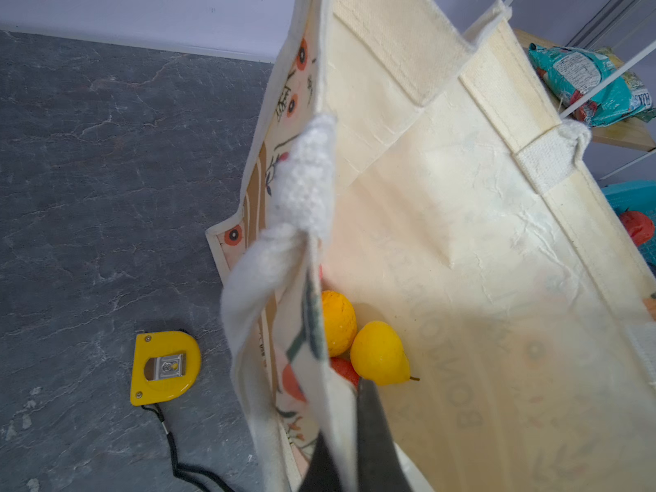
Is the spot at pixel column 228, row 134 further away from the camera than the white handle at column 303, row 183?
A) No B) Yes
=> B
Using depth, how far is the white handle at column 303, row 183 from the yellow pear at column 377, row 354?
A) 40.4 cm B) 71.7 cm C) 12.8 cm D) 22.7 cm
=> D
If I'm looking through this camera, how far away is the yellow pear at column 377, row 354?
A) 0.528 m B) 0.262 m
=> B
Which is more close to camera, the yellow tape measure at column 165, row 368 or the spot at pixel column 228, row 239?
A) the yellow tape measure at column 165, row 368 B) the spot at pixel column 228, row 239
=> A
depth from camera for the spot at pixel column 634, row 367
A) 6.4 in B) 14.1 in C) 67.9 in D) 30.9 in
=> A
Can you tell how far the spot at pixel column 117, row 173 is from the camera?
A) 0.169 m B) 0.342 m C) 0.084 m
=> B
